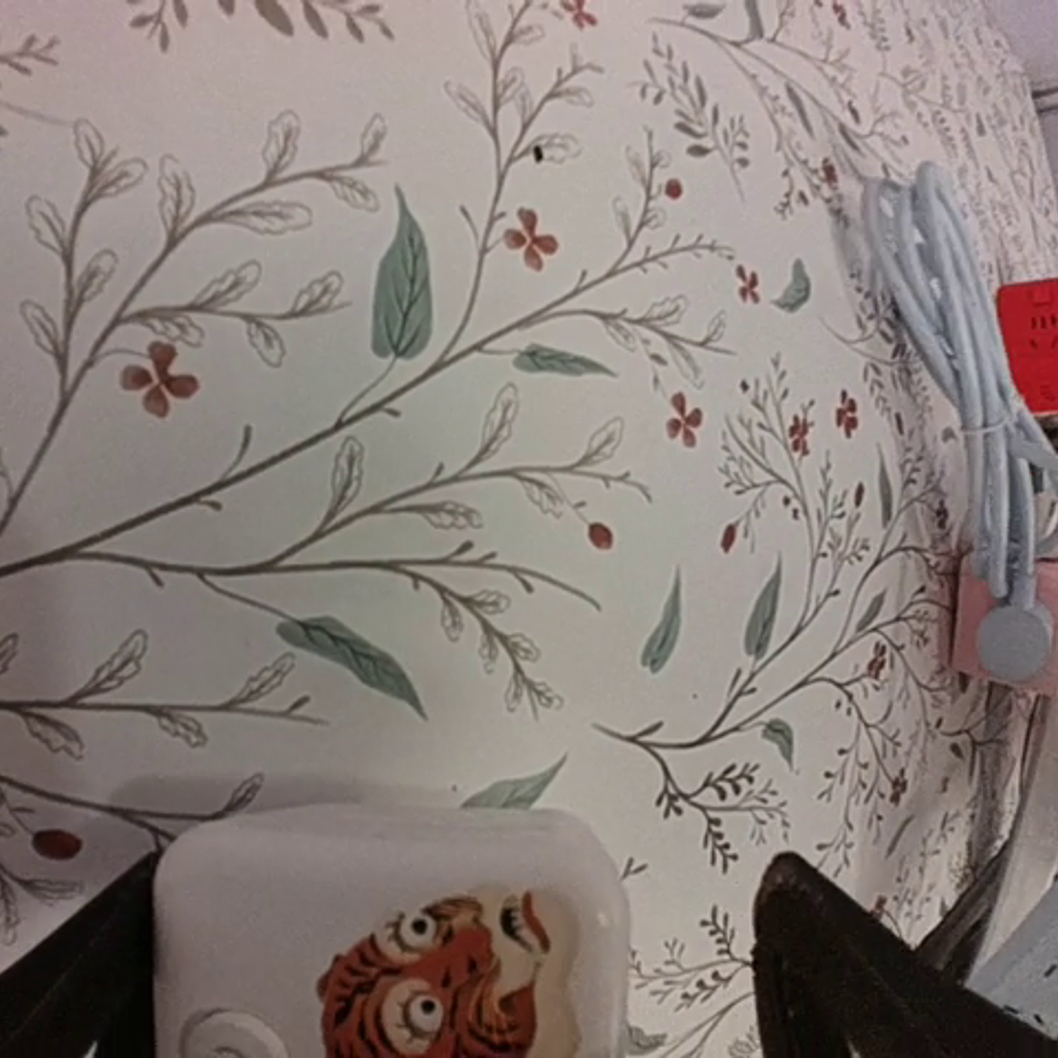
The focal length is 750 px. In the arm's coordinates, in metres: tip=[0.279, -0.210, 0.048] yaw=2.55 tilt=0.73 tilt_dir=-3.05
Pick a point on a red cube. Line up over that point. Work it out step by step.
Red cube: pixel (1052, 329)
Where the gripper would land: (323, 799)
Error right in the image ≈ 0.406 m
Error up in the image ≈ 0.162 m
Image right, in the arm's axes = (cos(yaw), sin(yaw)) = (cos(2.55), sin(2.55)) = (-0.830, 0.558)
Image up, in the arm's axes = (-sin(yaw), cos(yaw)) = (-0.558, -0.830)
Move = error right * image right + error up * image up = 0.406 * (-0.830, 0.558) + 0.162 * (-0.558, -0.830) = (-0.427, 0.092) m
Goal = tip + move = (0.279, -0.210) + (-0.427, 0.092) = (-0.148, -0.118) m
Length of the move = sqrt((-0.427)^2 + 0.092^2) = 0.437 m
Already lined up (within 0.02 m)? 0.437 >= 0.02, so no
